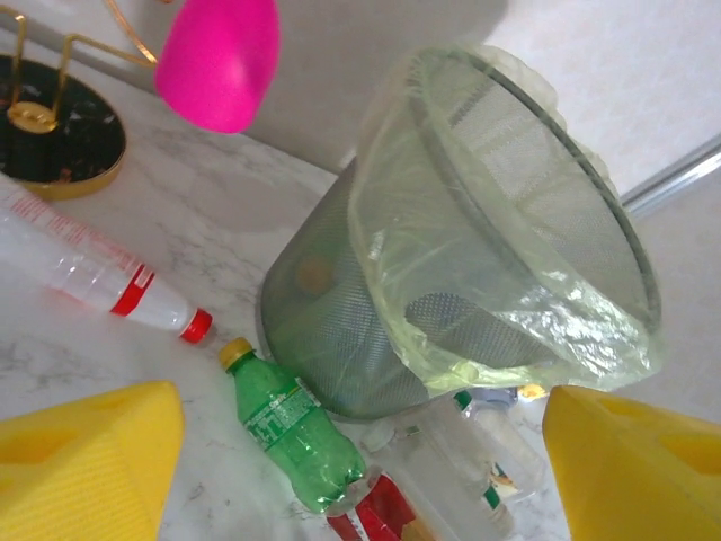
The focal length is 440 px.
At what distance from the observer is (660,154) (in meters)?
0.731

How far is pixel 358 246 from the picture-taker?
29.0cm

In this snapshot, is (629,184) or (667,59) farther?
(629,184)

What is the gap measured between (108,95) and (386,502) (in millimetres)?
505

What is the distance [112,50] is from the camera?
1.451 feet

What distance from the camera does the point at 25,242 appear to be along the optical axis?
31.5cm

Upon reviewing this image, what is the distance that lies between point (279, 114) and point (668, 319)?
70.5cm

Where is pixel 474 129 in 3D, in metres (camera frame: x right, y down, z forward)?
(0.115, -0.138, 0.437)

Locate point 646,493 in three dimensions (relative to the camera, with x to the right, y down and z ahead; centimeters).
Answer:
(4.1, 3.2, 6.2)

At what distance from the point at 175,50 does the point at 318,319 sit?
0.753 ft

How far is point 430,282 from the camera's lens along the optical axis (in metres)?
0.262

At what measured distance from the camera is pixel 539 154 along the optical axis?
43.7 centimetres

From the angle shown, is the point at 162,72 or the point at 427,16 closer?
the point at 162,72

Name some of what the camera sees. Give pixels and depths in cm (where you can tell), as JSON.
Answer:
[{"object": "green bottle", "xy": [287, 428], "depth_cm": 35.9}, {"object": "clear red-capped bottle", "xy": [91, 272]}]

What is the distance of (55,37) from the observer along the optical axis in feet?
1.554

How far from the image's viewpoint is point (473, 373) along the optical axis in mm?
304

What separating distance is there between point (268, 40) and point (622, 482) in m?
0.335

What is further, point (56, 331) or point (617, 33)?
point (617, 33)
